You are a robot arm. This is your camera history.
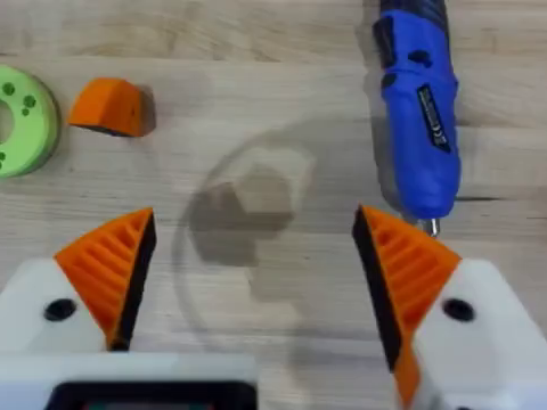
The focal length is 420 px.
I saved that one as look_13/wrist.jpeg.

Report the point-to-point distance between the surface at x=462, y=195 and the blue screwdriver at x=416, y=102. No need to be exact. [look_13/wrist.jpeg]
roughly 0.10 metres
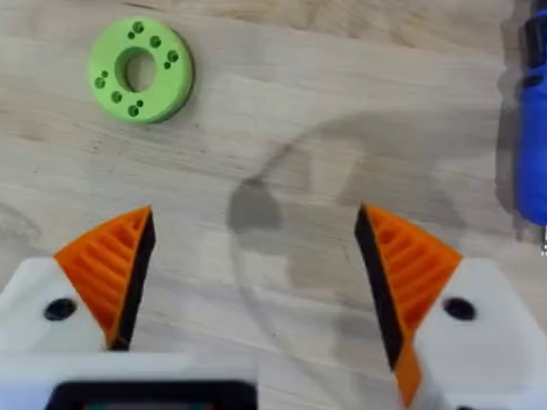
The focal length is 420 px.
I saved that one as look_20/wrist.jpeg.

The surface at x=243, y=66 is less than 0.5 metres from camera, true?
yes
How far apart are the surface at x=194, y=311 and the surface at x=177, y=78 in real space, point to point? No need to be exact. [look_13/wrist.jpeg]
roughly 0.19 metres
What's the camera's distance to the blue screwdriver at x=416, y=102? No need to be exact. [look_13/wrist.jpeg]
roughly 0.30 metres
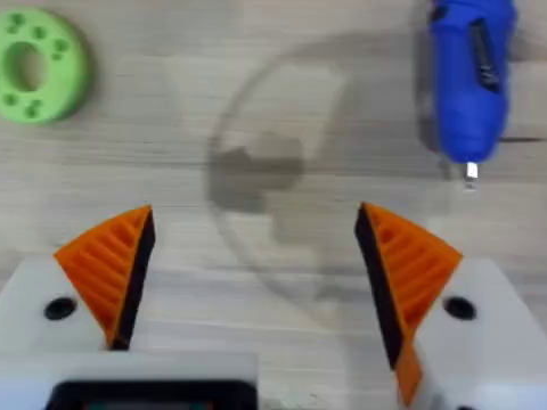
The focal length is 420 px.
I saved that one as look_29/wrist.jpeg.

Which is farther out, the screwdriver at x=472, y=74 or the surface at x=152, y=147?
the surface at x=152, y=147
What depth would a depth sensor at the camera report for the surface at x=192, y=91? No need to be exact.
roughly 0.33 metres
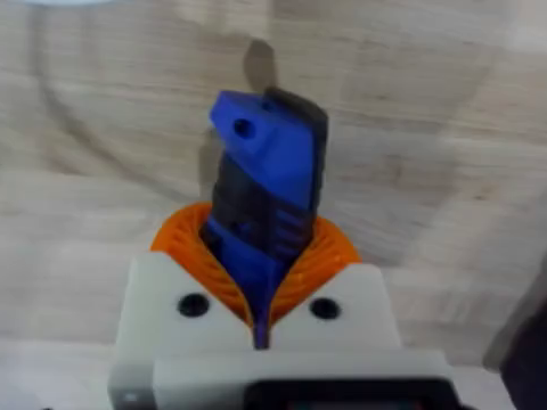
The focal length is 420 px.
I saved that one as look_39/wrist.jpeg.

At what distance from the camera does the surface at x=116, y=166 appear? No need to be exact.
roughly 0.22 metres
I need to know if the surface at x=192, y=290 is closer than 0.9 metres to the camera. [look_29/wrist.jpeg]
yes
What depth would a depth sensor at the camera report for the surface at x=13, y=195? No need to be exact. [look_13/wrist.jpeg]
roughly 0.34 metres
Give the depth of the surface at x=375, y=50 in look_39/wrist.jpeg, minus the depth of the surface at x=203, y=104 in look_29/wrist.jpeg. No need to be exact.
-0.13 metres
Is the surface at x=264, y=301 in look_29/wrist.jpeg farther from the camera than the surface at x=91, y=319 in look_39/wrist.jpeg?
yes
